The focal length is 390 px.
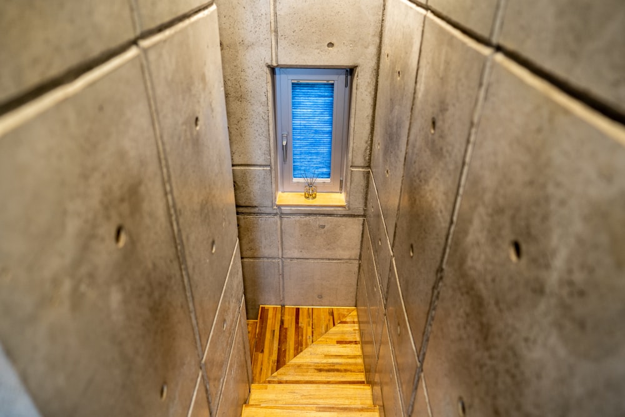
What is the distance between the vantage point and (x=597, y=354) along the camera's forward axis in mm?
767

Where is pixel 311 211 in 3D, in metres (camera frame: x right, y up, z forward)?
(-0.01, -0.03, 4.16)

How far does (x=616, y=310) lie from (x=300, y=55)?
3128mm

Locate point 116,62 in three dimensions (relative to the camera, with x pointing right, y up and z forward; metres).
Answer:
(-0.54, 0.40, 1.09)

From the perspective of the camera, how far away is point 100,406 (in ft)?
3.45

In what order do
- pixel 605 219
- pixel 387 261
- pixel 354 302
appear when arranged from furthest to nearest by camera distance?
pixel 354 302 → pixel 387 261 → pixel 605 219

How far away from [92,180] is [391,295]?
2016 millimetres

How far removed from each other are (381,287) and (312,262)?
1.59 m

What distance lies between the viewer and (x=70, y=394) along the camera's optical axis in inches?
36.3

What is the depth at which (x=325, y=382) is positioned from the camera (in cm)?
391

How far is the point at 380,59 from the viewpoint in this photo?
3.32 m

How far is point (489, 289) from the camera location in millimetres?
1186

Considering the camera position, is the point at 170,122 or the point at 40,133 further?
the point at 170,122

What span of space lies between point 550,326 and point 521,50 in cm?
69

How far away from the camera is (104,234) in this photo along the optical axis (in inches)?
41.7

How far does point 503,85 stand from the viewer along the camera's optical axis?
1.11 metres

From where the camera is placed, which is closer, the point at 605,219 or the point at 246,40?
the point at 605,219

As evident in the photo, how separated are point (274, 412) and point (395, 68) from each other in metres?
2.70

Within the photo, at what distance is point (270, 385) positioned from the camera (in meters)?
3.56

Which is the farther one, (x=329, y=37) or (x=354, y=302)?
(x=354, y=302)

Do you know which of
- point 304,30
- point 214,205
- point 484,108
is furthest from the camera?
point 304,30

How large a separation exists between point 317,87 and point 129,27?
9.32ft

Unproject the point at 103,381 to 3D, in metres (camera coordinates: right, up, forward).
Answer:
(-0.56, -0.47, 1.06)
